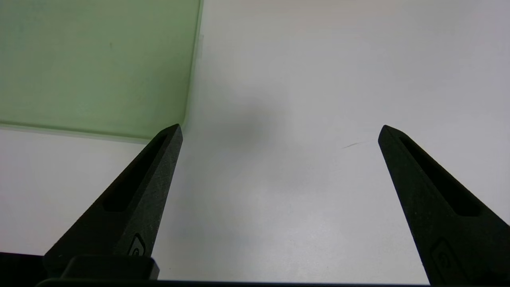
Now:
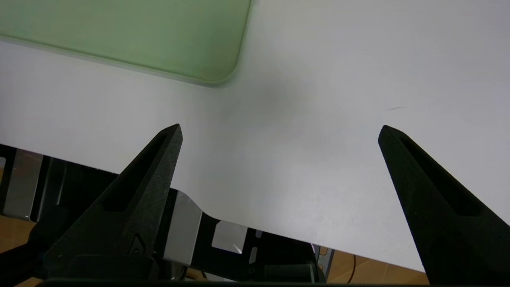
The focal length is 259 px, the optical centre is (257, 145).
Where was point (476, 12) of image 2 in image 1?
[407, 47]
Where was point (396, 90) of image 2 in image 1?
[350, 125]
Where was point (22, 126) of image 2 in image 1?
out of view
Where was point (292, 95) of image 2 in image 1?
[247, 143]
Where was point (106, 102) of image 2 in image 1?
[37, 175]
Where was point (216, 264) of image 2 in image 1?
out of view
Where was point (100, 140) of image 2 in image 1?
[32, 221]
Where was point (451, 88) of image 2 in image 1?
[400, 117]
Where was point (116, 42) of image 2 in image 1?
[47, 107]
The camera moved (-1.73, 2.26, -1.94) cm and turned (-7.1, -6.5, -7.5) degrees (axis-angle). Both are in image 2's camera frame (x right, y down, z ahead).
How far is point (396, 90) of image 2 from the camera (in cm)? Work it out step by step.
Same point in image 1: (350, 125)
Lens distortion: small
Without the rotation = (350, 125) rotated by (7.1, 6.5, 7.5) degrees = (391, 106)
Parallax in y = 106 - 90 = 16 px
Pixels from centre = 106 - 145 = -39 px
Depth = (focal length * move down - pixels from centre * move ahead) / parallax = (259 * 2.26 - (-39) * (-1.94)) / 16 = (585.34 - 75.66) / 16 = 509.68 / 16 = 31.9 cm
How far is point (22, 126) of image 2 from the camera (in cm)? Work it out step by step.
Same point in image 1: out of view, so can't triangulate
Estimated depth ≈ 35.7 cm
